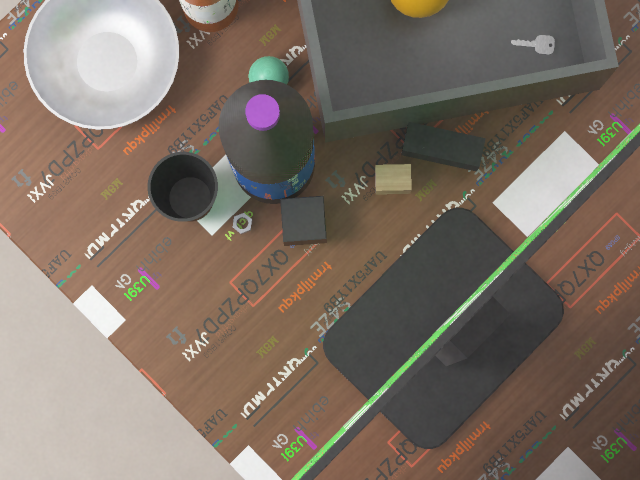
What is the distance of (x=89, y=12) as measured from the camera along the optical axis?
5.847 feet

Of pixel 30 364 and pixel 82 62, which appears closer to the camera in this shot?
pixel 82 62

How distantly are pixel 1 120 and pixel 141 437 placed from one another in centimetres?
92.5

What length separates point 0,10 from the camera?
8.749ft

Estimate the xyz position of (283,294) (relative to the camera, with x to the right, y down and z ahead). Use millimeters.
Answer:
(-39, 58, 1761)

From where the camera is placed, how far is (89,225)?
1770mm

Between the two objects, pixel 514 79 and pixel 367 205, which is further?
pixel 367 205

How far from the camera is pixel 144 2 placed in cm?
176.5

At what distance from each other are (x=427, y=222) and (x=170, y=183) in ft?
0.906

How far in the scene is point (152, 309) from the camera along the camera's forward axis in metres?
1.761

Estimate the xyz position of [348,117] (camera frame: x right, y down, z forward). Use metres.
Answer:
(0.029, -0.122, 1.659)

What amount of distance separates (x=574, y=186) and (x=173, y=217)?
43.2 cm

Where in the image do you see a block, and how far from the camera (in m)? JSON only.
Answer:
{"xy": [393, 179], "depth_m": 1.744}

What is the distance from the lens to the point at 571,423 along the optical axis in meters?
1.746

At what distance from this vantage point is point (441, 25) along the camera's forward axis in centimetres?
178.7

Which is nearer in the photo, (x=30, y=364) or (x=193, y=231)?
(x=193, y=231)

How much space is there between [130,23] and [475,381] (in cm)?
53.1

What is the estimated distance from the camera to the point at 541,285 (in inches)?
68.94
